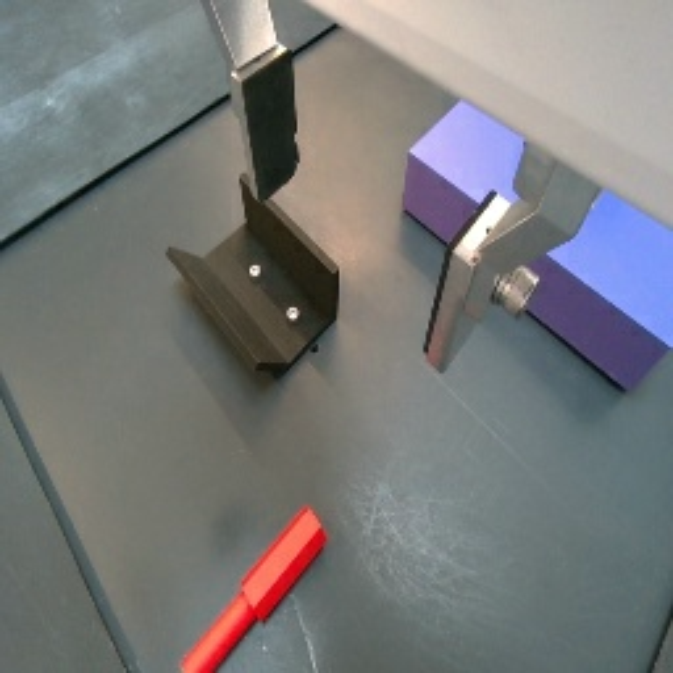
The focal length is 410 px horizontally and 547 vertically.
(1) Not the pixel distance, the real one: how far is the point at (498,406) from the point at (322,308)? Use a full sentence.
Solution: The vector from the point at (498,406) to the point at (322,308) has a length of 15 centimetres.
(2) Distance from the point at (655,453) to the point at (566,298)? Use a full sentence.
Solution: Measured point to point, the point at (566,298) and the point at (655,453) are 11 centimetres apart.
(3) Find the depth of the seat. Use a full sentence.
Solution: I don't see any seat in this image.
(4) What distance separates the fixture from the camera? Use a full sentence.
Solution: Measured from the camera, the fixture is 36 centimetres away.
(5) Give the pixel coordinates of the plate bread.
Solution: I don't see the plate bread anywhere in the frame.
